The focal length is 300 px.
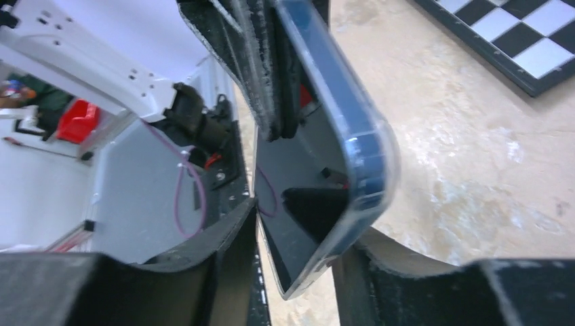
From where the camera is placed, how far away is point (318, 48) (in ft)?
0.236

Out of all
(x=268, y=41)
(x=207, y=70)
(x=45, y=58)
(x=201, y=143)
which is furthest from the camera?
(x=207, y=70)

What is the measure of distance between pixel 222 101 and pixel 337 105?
1.969 ft

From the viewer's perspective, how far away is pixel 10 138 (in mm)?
2102

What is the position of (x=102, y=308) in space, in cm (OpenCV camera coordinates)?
(-2.3, 1.7, 3.6)

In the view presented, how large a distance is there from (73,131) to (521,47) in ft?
4.757

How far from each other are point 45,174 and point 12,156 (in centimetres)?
22.2

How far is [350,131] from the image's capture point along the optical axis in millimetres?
60

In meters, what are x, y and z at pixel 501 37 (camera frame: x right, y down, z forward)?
(0.238, -0.147, 0.332)

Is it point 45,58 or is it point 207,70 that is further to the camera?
point 207,70

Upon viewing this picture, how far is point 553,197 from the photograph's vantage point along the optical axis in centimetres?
27.1

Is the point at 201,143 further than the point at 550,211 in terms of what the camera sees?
Yes

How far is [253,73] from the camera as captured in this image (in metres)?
0.094

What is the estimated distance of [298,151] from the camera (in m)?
0.095

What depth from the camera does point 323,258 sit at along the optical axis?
0.094 meters

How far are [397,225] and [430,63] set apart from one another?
0.224 m

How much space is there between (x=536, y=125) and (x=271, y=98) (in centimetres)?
32.8

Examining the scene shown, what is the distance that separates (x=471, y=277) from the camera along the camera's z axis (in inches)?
1.46

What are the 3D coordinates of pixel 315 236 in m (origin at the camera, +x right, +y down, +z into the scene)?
(0.007, 0.022, 0.092)

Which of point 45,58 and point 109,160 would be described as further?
point 109,160

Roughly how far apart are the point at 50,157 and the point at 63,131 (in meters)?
1.460

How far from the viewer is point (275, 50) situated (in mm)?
93

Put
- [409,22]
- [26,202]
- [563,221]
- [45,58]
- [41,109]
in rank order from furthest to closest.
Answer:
[26,202], [41,109], [409,22], [45,58], [563,221]
